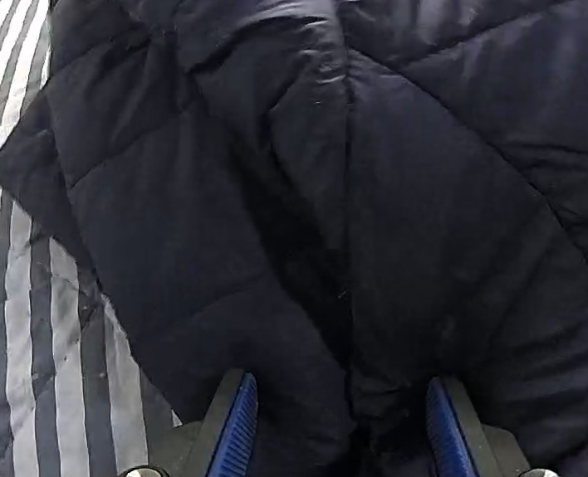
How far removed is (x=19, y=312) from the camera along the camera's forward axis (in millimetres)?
199

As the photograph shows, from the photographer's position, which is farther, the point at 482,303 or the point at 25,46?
the point at 25,46

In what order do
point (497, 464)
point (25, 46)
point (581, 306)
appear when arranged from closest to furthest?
point (497, 464)
point (581, 306)
point (25, 46)

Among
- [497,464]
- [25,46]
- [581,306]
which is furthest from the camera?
[25,46]

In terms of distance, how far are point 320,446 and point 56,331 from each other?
12.8cm

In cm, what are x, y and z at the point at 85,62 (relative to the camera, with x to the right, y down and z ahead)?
(-7.4, -6.2, 16.5)

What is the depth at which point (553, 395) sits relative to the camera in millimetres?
111

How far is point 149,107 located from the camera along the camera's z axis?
0.153 m

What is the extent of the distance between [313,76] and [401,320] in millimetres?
64

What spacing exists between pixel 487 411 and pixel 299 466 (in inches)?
1.89

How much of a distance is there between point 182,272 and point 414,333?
6.4 cm

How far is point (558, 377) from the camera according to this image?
0.112 m

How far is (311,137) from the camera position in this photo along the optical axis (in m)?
0.125

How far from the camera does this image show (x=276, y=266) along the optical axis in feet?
0.447

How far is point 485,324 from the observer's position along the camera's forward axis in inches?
4.72

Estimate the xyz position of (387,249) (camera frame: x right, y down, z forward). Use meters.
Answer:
(0.022, 0.002, 0.121)

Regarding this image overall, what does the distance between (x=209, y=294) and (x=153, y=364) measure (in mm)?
26

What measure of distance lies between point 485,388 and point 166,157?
109mm

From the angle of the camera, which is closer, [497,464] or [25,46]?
[497,464]

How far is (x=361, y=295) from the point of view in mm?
123

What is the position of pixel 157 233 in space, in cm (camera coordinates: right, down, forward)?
(-3.9, -0.2, 14.4)

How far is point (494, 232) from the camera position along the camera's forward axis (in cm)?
11.7

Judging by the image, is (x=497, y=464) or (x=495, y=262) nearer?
(x=497, y=464)
